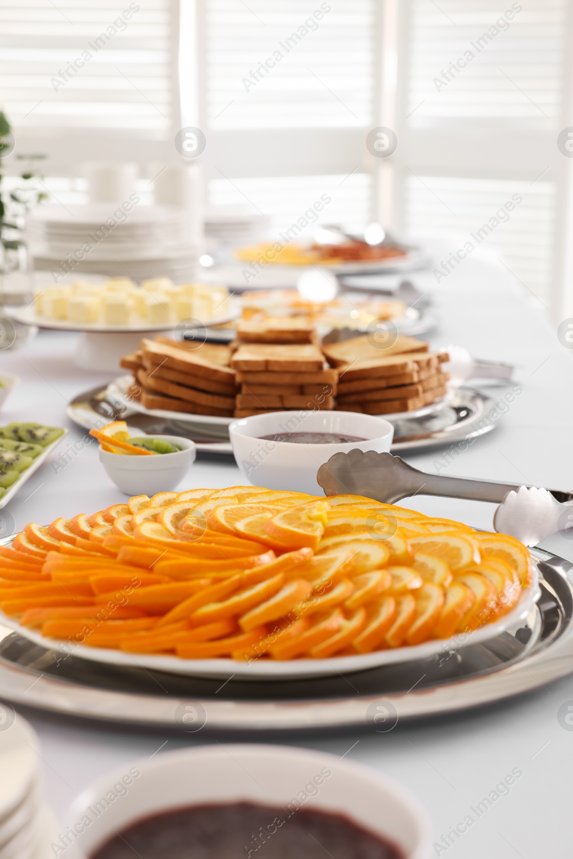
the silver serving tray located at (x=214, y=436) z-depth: 116 centimetres
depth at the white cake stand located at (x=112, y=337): 143 centimetres
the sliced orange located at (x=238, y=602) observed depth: 80 centimetres
